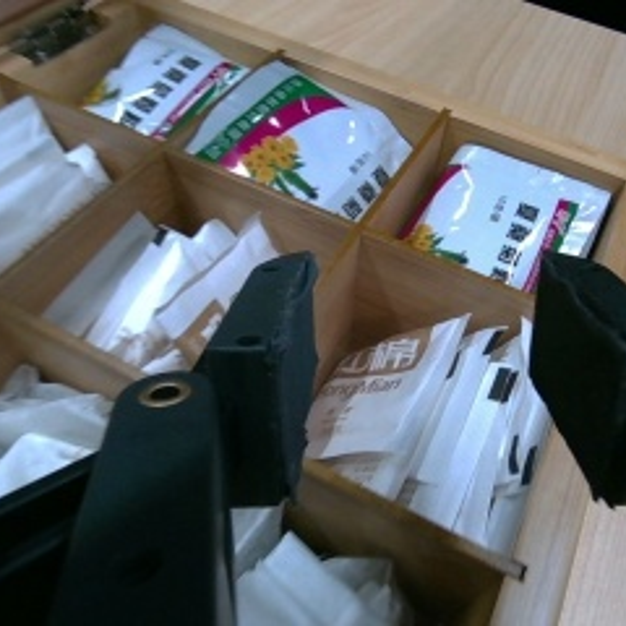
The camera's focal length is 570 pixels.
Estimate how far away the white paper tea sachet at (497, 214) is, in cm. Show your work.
True span ~ 5.7 cm
Edges: (433, 190), (589, 249)
Apparent span = sqrt((589 - 433)**2 + (249 - 190)**2) = 167 px
Distance = focal length * true span / apparent span = 570 * 5.7 / 167 = 19.5 cm
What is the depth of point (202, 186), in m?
0.18
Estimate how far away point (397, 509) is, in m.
0.12
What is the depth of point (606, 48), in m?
0.40
